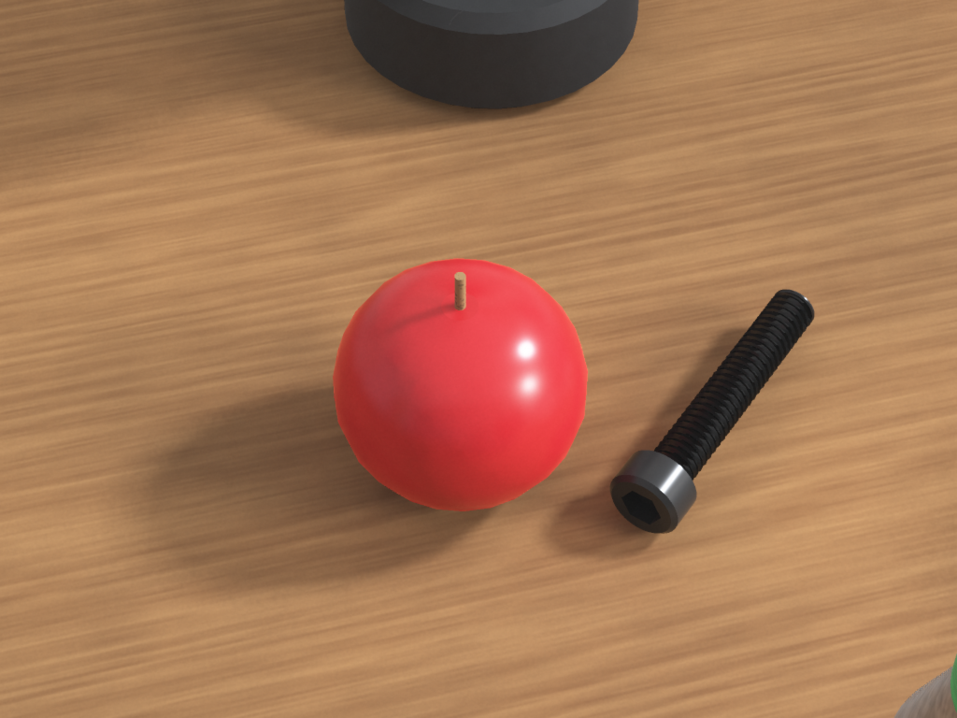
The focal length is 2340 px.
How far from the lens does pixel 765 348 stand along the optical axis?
575 mm

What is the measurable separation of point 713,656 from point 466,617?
0.188ft

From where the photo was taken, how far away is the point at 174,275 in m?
0.61

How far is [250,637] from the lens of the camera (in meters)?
0.54

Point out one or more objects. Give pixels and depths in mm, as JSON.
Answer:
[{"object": "bolt", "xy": [707, 419], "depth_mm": 561}]

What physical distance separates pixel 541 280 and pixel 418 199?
0.04m

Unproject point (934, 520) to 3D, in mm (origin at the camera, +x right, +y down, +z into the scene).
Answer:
(109, 38, 559)

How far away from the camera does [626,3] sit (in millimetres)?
644

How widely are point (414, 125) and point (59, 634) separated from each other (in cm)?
18.5

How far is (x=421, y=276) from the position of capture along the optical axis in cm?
53.9

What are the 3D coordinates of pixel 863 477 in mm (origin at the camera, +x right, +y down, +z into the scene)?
(93, 29, 567)

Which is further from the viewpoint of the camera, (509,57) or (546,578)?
(509,57)

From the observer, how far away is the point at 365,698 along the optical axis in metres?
0.53

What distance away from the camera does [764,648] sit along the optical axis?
0.54 m

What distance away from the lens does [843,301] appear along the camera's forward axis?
604 mm

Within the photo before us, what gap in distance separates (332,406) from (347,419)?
4.4cm

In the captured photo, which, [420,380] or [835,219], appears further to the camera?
[835,219]

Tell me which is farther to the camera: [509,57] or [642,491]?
[509,57]
